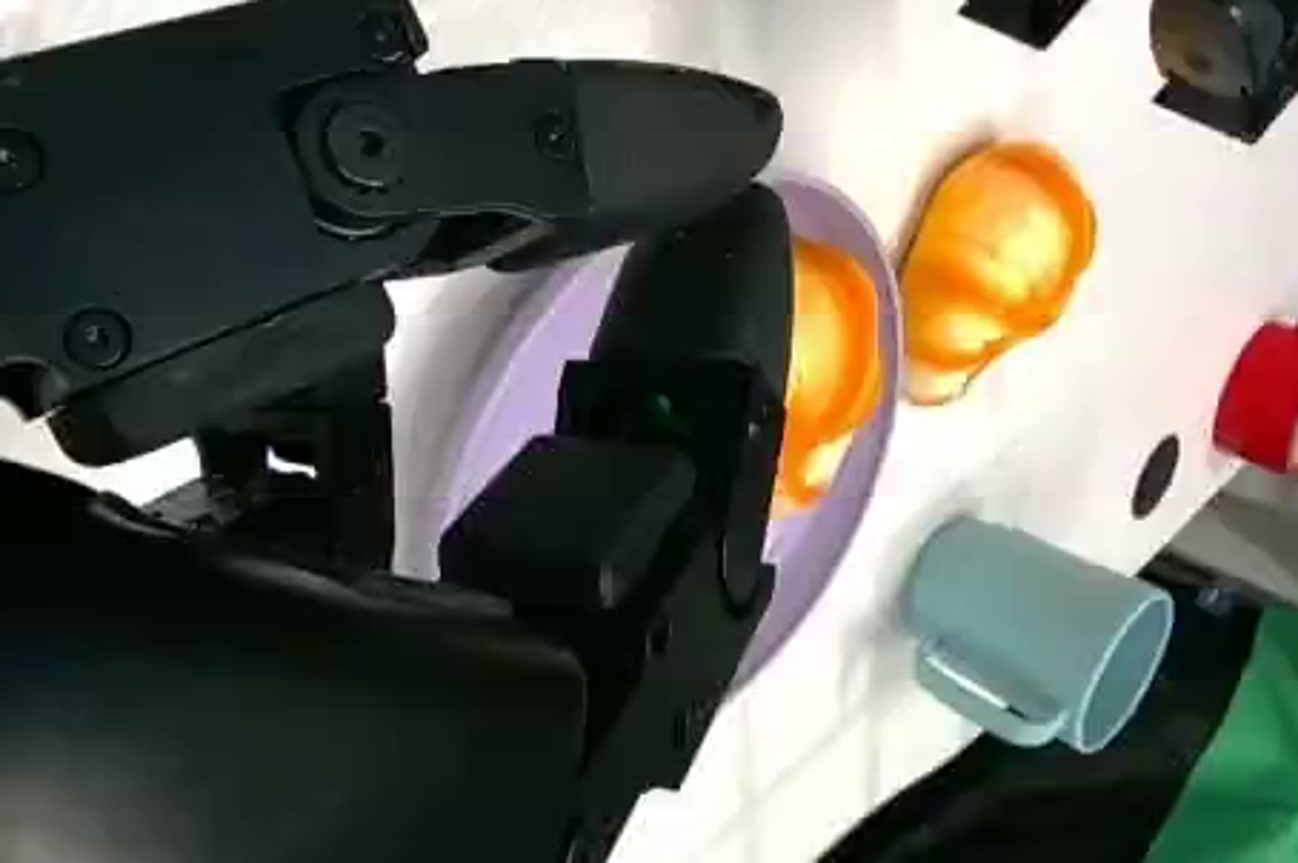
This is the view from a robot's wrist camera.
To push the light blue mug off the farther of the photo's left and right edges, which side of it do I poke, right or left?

Right

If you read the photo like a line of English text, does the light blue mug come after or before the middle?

After

